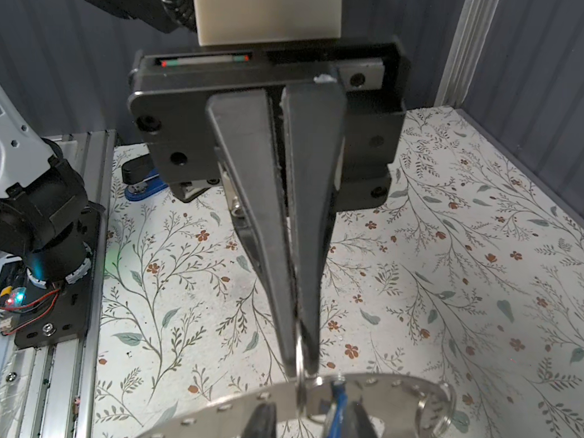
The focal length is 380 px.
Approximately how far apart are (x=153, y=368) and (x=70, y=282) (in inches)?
6.12

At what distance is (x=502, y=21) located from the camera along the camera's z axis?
0.707m

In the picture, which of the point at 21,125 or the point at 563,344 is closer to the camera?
the point at 21,125

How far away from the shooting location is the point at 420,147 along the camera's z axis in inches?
28.13

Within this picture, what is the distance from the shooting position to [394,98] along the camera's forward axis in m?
0.146

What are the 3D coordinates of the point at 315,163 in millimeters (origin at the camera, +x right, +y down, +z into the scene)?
(7, -16, 113)

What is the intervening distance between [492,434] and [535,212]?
0.366 m

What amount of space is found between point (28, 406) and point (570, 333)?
60.6 cm

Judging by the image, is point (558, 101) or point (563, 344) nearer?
point (563, 344)

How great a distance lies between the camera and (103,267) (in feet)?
1.657

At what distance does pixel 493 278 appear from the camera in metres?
0.504

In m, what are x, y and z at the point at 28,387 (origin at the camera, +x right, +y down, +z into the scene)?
(-0.265, 0.159, 0.400)

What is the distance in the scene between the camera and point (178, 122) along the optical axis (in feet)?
0.429

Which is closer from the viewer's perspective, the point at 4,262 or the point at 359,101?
the point at 359,101

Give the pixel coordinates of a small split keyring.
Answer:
(303, 366)

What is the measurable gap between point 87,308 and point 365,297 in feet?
1.095

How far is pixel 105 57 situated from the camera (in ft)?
2.119

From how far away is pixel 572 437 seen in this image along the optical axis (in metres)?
0.370
